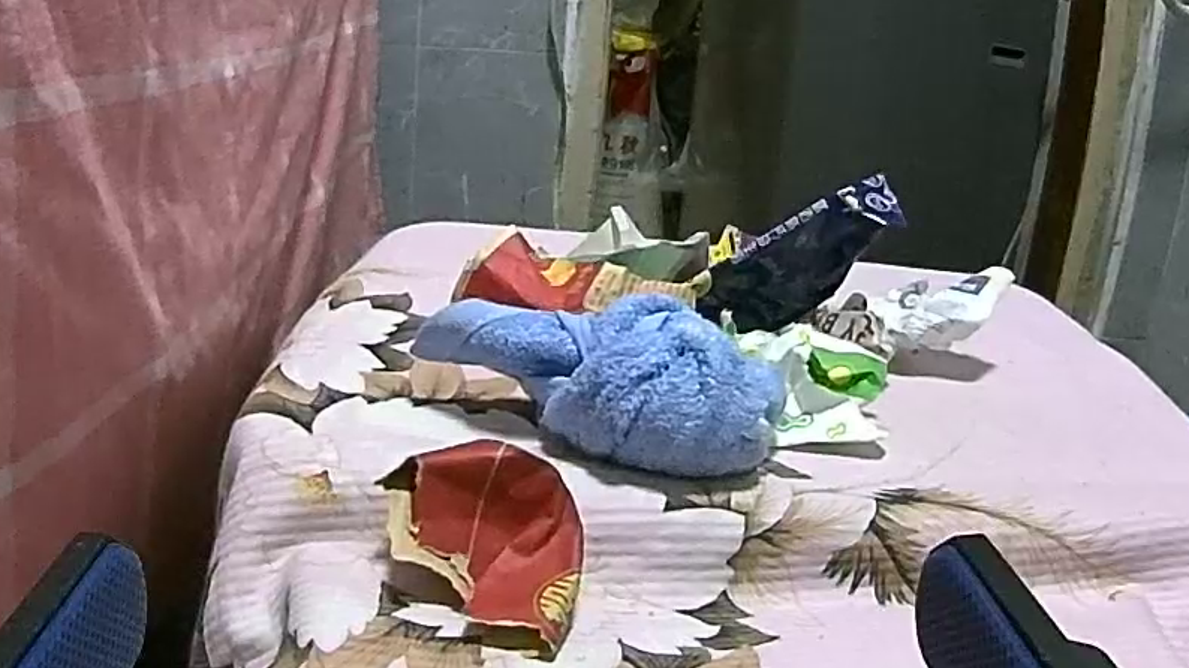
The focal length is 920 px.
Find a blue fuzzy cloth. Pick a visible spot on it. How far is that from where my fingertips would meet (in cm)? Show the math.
Where the fingertips would meet: at (520, 518), depth ≈ 13.1 cm
Blue fuzzy cloth: at (638, 387), depth ≈ 29.8 cm
Ahead = object depth - fingertip depth = 29.8 - 13.1 = 16.7 cm
Right of the fingertips ≈ 3.9 cm
Down from the fingertips ≈ 0.1 cm
Straight-line distance = √(ahead² + right² + down²) = √(16.7² + 3.9² + 0.1²) = 17.1 cm
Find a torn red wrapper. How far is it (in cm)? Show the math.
Position in the image: (496, 544)
Edge pixels: (391, 503), (581, 563)
Size in pixels = √((581 - 391)² + (563 - 503)²) = 199 px
True size ≈ 6.0 cm
Depth = focal length · true size / size in pixels = 920 · 6.0 / 199 = 27.7 cm
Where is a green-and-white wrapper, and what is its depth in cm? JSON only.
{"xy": [833, 387], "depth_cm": 36.2}
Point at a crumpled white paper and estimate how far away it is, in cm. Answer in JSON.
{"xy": [945, 307], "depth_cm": 41.8}
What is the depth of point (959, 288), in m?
0.426
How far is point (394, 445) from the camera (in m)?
0.321
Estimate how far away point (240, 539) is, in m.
0.295
